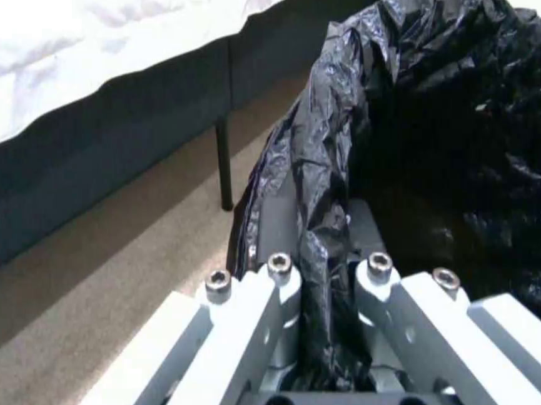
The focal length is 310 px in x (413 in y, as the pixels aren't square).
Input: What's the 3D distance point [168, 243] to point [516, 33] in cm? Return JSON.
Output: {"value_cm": 60.7}
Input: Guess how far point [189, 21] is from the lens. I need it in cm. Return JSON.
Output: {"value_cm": 37.5}
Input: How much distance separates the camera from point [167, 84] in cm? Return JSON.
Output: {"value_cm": 43.3}
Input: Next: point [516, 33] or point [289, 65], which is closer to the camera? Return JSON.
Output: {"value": "point [516, 33]"}
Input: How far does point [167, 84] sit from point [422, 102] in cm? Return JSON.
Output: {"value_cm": 36.3}
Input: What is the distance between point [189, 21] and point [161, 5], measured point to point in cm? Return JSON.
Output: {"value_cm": 4.1}
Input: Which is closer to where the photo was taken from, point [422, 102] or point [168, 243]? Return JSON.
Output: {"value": "point [422, 102]"}
